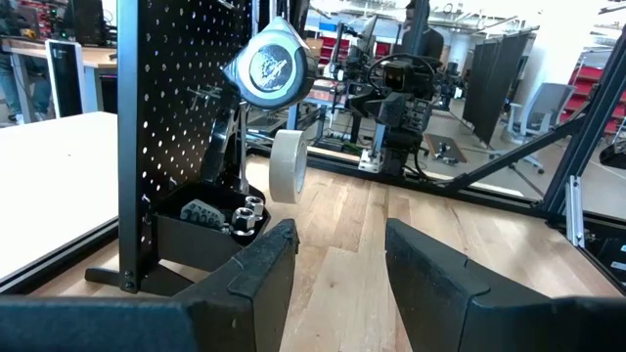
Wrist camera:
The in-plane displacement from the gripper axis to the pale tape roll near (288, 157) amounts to 4.9 centimetres left and 6.9 centimetres down.
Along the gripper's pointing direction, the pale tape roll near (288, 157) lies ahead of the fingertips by 33.1 centimetres.
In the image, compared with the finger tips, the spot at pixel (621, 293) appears lower.
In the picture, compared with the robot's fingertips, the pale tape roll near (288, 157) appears higher.
